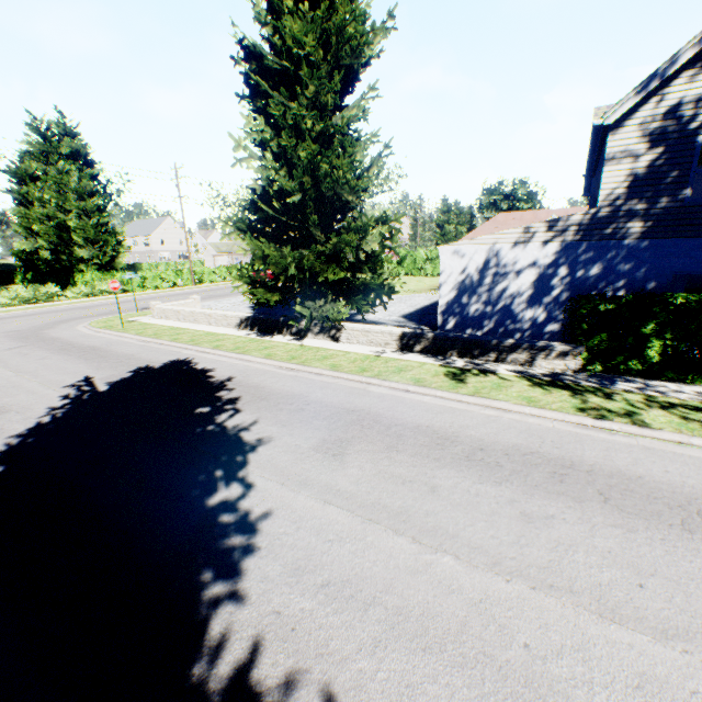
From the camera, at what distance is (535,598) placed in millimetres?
3629

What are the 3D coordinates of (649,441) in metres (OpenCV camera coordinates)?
(5.45, 1.65, 6.39)

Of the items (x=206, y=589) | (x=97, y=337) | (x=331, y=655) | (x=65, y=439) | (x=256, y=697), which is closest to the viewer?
(x=256, y=697)

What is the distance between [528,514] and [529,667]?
1.97 metres

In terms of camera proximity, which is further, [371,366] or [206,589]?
[371,366]

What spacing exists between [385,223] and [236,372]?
8267mm

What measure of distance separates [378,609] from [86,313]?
2656 centimetres

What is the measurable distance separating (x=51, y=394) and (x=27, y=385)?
57.9 inches

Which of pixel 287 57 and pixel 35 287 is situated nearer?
pixel 287 57

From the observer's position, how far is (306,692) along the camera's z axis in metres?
2.92

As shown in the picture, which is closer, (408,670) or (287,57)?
(408,670)

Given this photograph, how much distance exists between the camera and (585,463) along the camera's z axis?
19.1ft

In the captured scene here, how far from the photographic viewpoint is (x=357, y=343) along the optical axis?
1298cm

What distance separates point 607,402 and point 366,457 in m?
5.65

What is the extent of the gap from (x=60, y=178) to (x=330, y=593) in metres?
52.6

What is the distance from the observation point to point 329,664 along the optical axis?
10.2 ft

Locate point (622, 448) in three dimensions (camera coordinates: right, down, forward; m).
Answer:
(4.81, 1.72, 6.21)

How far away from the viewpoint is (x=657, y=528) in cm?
445

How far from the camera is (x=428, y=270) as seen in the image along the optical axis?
133ft

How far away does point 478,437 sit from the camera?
6.71 meters

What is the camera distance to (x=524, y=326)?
43.0ft

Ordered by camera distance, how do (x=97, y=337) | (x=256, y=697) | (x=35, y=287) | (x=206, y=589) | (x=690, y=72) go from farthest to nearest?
(x=35, y=287)
(x=97, y=337)
(x=690, y=72)
(x=206, y=589)
(x=256, y=697)

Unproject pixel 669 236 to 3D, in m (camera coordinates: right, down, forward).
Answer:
(9.47, -3.41, 10.43)
